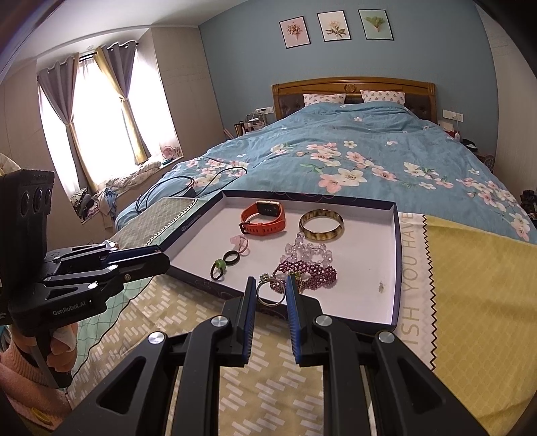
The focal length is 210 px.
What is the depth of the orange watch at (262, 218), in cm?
32.2
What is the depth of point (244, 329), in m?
0.077
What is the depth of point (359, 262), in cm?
21.8
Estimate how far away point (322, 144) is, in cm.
75.9
